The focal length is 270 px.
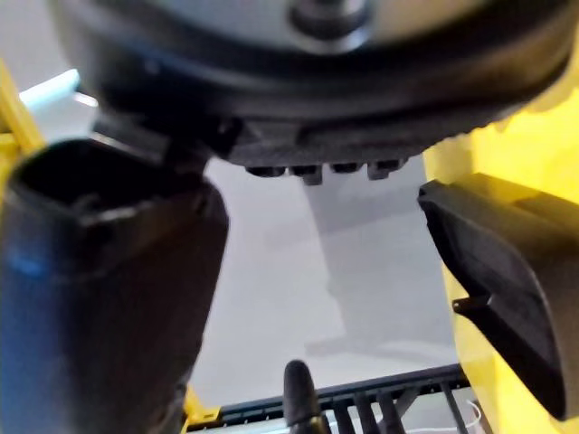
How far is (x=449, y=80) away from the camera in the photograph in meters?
0.05

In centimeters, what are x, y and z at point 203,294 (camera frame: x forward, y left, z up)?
(6.2, 2.2, -1.6)

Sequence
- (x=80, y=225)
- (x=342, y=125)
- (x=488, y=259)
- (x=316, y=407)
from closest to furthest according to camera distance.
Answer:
1. (x=80, y=225)
2. (x=342, y=125)
3. (x=316, y=407)
4. (x=488, y=259)

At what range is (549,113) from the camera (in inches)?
6.66

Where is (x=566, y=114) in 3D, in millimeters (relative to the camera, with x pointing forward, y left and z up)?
(156, -157, 63)

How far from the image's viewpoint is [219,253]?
61 millimetres

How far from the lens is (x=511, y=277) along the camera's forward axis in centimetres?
21.1

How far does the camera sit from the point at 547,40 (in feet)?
0.22

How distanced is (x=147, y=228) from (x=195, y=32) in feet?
0.10

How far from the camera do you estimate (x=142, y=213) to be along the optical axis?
0.04m

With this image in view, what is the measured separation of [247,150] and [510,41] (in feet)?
0.21

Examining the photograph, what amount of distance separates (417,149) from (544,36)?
4.2cm

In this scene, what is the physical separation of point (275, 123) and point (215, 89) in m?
0.01

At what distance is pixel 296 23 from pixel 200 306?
6.0 centimetres

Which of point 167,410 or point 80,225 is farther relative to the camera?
point 167,410

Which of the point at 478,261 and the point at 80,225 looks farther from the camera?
the point at 478,261

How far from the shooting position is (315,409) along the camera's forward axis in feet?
0.43

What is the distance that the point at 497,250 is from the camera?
217 mm

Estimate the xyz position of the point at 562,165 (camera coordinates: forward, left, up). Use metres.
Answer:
(0.171, -0.167, 0.036)

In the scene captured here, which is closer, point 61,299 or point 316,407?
point 61,299

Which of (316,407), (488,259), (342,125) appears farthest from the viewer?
(488,259)

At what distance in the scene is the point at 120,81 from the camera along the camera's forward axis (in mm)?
48
